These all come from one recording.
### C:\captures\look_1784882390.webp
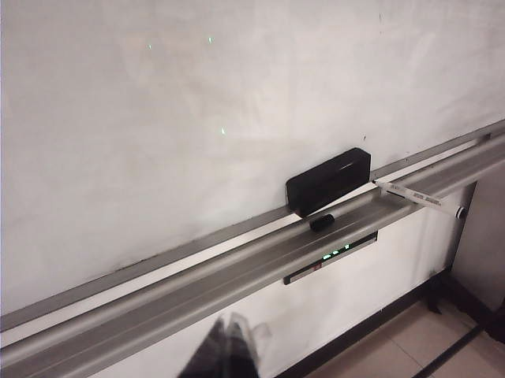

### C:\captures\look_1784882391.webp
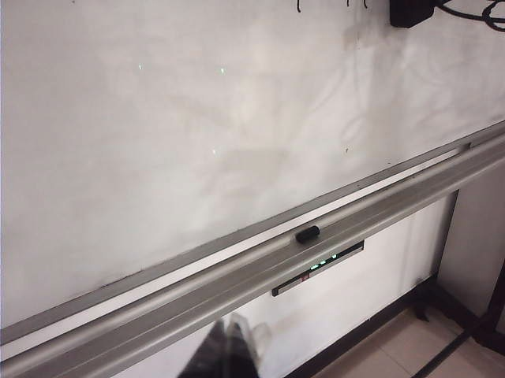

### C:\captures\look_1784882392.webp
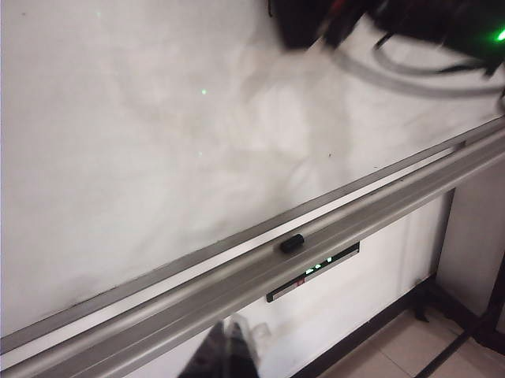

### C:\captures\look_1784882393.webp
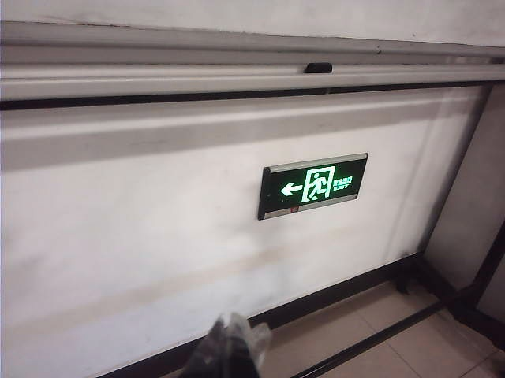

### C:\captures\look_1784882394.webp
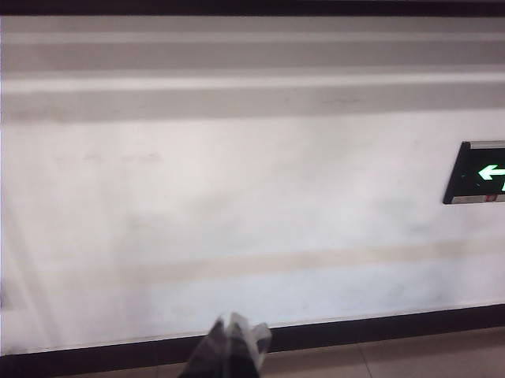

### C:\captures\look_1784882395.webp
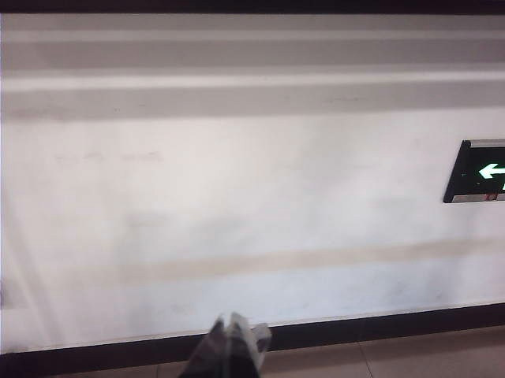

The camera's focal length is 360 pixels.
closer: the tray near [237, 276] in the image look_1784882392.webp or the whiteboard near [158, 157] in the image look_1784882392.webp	The whiteboard.
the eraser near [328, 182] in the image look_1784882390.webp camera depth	48.2 centimetres.
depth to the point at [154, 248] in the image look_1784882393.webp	88.4 centimetres.
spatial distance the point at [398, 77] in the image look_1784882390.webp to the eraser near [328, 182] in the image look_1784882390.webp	18.1 centimetres.
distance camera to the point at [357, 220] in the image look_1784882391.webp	55.2 centimetres.
